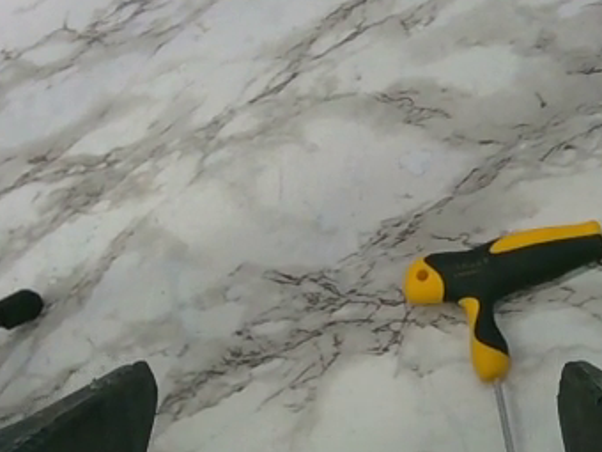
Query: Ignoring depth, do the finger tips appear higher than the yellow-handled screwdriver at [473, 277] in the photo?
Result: no
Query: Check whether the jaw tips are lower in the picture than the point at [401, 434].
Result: no
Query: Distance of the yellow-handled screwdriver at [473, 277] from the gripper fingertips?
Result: around 127 mm
